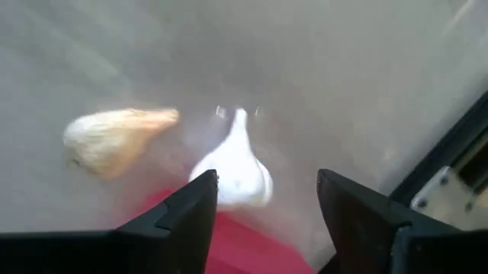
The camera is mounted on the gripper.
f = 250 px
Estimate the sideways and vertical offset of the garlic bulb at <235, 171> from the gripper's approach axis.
left 19 millimeters, then down 22 millimeters
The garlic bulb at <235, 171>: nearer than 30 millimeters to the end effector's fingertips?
no
